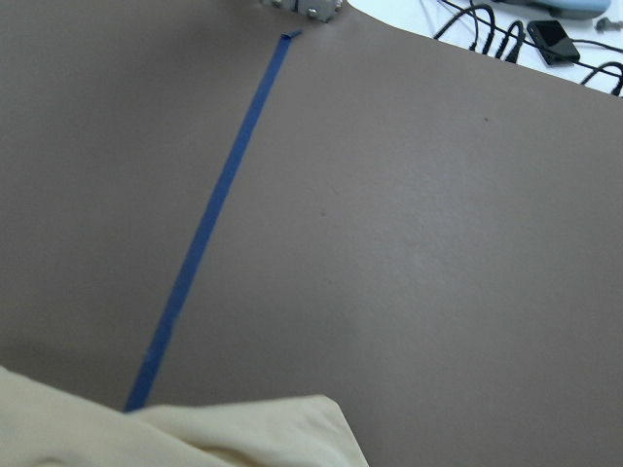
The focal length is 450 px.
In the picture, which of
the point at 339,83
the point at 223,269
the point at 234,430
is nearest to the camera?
the point at 234,430

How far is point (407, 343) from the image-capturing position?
28.9 cm

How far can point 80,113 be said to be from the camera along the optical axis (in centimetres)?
32.6

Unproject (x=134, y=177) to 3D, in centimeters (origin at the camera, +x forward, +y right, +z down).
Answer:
(31.0, -12.2, -3.8)

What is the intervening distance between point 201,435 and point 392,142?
0.25m

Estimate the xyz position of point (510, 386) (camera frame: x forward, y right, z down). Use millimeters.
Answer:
(287, 126, 99)

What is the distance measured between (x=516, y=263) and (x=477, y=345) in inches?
2.87

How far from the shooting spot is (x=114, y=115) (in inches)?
12.96

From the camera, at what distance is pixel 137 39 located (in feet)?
1.19

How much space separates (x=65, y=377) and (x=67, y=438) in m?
0.04

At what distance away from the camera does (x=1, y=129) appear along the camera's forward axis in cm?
31.0

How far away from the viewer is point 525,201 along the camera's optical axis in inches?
13.89

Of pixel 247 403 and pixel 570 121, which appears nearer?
pixel 247 403

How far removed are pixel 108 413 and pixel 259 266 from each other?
119mm

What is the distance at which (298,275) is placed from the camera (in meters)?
0.30

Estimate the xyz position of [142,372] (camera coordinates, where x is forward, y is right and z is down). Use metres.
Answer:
(0.258, -0.098, 0.080)

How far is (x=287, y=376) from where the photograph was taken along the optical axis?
27.0 centimetres

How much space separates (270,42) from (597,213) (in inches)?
11.92

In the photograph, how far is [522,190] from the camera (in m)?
0.36

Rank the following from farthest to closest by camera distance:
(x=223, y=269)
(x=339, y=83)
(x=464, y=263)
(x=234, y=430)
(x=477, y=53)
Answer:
(x=477, y=53), (x=339, y=83), (x=464, y=263), (x=223, y=269), (x=234, y=430)

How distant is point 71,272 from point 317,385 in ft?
0.54

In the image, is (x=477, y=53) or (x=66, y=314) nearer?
(x=66, y=314)

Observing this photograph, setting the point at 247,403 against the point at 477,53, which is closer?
the point at 247,403
